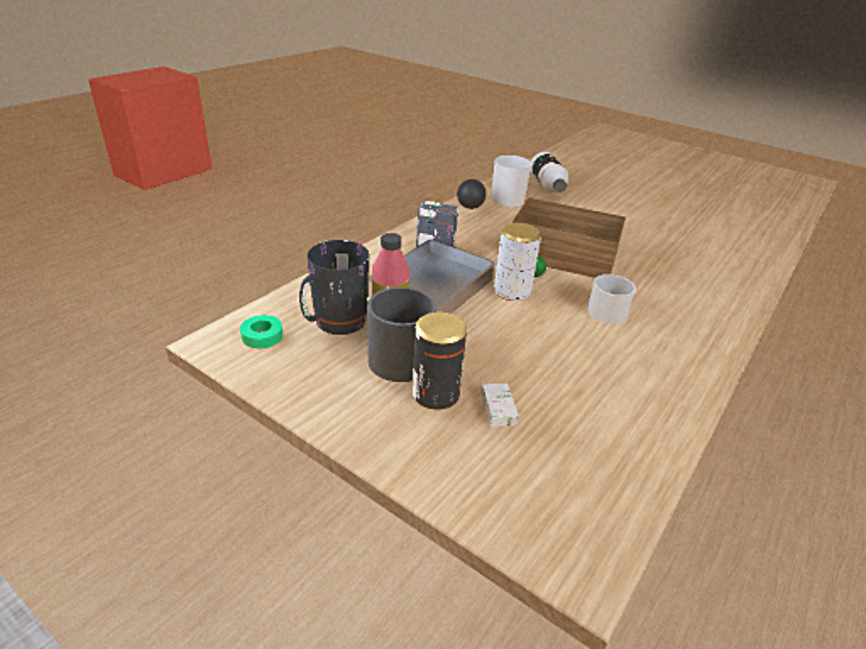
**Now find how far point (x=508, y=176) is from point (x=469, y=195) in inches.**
4.0

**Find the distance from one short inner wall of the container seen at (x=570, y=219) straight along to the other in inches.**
7.6

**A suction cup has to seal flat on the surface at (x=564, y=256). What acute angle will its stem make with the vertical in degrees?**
90

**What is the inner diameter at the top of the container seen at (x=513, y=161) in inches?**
3.1

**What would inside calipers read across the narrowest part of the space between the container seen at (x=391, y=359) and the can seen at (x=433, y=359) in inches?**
0.4

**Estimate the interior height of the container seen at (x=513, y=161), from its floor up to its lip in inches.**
3.3

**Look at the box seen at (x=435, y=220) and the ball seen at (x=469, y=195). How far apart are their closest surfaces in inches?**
6.4

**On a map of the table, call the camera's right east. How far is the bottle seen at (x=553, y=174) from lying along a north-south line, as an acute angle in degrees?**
11

